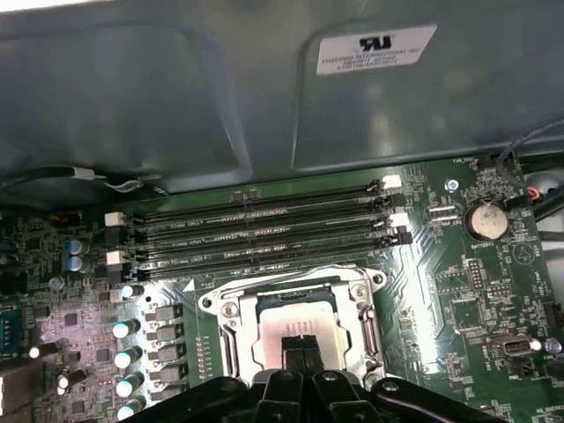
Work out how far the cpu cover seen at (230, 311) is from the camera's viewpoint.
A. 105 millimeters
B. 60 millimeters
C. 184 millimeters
C
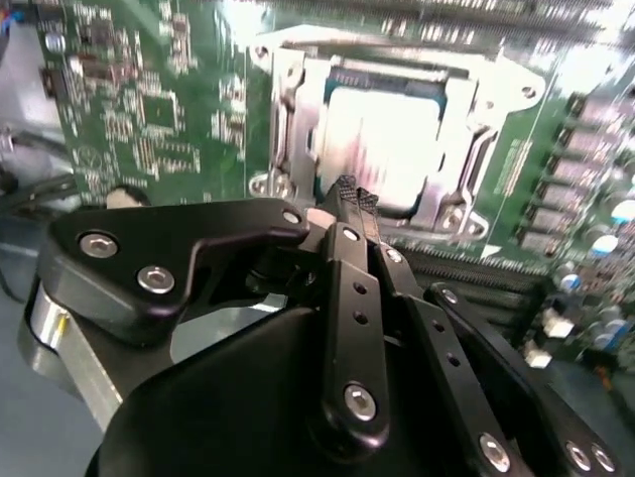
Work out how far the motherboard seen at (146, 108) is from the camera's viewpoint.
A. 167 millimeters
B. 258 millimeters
A
